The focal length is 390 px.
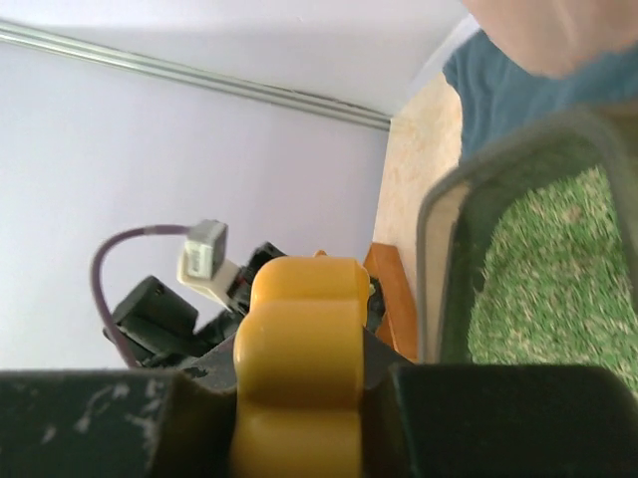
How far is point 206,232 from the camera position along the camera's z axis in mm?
324

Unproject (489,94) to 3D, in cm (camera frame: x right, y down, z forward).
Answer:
(19.3, -16.7, 43.6)

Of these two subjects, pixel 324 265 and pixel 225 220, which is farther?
pixel 225 220

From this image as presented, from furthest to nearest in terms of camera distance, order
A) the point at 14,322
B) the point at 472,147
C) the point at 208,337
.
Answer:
the point at 14,322 → the point at 472,147 → the point at 208,337

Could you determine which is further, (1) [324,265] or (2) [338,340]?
(1) [324,265]

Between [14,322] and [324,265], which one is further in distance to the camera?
[14,322]

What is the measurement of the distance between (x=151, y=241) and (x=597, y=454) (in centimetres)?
91.7

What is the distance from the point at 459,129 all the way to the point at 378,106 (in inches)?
15.94

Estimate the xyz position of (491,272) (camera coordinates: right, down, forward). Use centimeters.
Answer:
(16.8, 2.9, 37.9)

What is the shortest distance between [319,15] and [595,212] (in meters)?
0.548

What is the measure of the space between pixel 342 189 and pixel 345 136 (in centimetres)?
13.3

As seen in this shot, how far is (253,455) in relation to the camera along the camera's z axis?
0.054 metres

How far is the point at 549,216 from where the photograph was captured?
326 mm

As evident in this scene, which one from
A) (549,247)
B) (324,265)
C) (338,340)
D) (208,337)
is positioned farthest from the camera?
(208,337)

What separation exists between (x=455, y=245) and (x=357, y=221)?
554mm

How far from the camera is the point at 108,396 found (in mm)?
31

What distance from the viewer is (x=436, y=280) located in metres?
0.376

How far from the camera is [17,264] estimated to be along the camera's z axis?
81.1 cm

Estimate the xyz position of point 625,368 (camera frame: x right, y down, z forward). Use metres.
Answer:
(0.194, 0.080, 0.244)

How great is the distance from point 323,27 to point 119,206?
563 mm

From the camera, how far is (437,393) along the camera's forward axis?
1.25 inches

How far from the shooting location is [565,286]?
289 millimetres

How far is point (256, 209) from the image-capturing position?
0.906 meters
